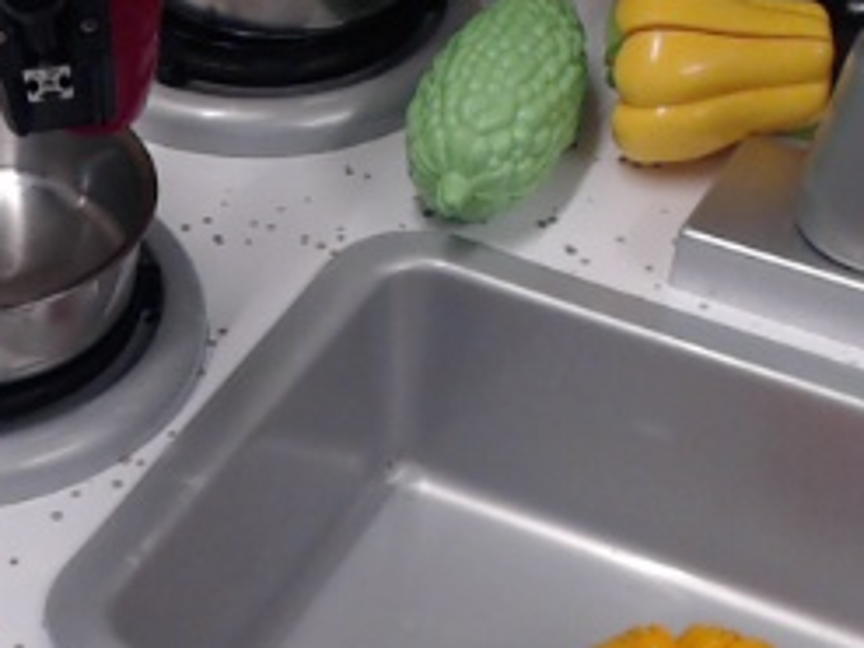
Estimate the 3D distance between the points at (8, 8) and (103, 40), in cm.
3.1
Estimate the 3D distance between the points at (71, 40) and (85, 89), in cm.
2.8
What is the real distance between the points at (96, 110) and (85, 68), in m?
0.03
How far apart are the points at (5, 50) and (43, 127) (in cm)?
3.8
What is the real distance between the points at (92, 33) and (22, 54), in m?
0.02
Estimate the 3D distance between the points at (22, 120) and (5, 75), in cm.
1.9
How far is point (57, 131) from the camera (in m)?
0.50
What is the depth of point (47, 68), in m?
0.45
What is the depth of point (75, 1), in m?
0.46
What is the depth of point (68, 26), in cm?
45.9
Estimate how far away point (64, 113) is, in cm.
49.6
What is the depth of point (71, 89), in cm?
45.9
